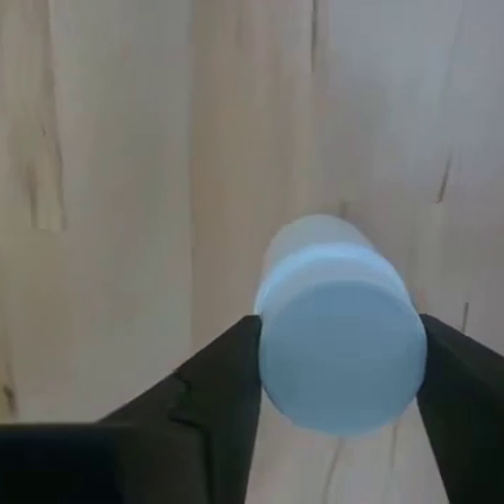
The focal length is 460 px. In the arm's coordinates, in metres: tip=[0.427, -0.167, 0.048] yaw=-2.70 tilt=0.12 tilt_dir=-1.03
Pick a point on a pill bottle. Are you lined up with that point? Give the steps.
Pill bottle: at (342, 343)
Where the gripper would land: (339, 333)
Offset right in the picture ≈ -0.001 m
Offset up in the picture ≈ 0.004 m
Picture right, in the arm's axes = (cos(yaw), sin(yaw)) = (cos(-2.70), sin(-2.70)) = (-0.904, -0.427)
Picture up, in the arm's axes = (-sin(yaw), cos(yaw)) = (0.427, -0.904)
Move = offset right · picture right + offset up · picture up = -0.001 · (-0.904, -0.427) + 0.004 · (0.427, -0.904) = (0.003, -0.003) m
New position = tip + move = (0.427, -0.167) + (0.003, -0.003) = (0.430, -0.170) m
Length of the move = √(0.003² + (-0.003)²) = 0.004 m
Lined up (within 0.02 m)? 0.004 < 0.02, so yes
